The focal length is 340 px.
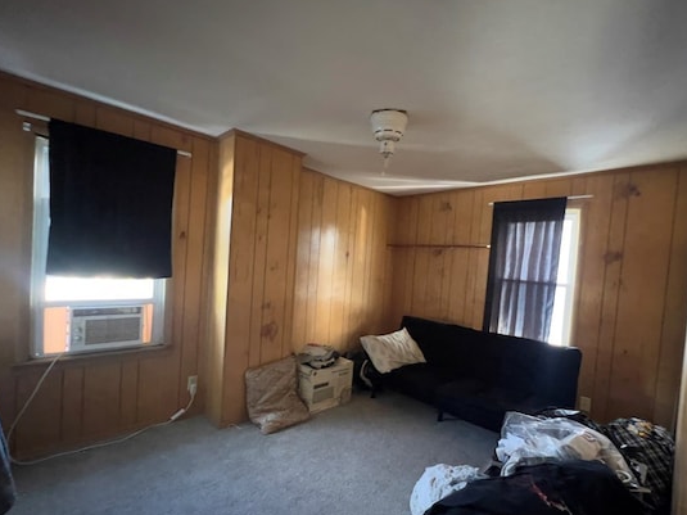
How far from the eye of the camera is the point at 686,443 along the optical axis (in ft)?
3.58

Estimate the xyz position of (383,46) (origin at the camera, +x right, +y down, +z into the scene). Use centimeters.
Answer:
(17, -87, 146)

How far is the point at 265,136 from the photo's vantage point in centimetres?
274

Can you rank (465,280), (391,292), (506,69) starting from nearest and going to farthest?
(506,69), (465,280), (391,292)

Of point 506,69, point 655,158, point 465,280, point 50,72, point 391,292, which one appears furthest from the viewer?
point 391,292

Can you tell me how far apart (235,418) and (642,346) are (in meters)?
3.33

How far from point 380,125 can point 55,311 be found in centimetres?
234

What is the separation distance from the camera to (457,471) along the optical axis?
5.94ft

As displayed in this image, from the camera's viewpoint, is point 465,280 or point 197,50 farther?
point 465,280

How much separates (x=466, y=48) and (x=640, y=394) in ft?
9.69

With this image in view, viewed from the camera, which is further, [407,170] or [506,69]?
[407,170]

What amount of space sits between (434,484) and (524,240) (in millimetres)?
2382

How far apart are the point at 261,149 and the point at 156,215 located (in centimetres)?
93

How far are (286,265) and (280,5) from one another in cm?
203

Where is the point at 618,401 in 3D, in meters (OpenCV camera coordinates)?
(2.30, 1.20, 2.66)

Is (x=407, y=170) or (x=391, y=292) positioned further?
(x=391, y=292)

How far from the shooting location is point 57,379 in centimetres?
224

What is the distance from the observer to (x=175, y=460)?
7.35 ft

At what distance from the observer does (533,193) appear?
3.27 meters

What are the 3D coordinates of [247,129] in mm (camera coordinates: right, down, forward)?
(-697, -935, 2612)

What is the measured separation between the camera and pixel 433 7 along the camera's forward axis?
121 centimetres

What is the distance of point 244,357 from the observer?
279 cm

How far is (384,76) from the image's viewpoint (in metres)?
1.67
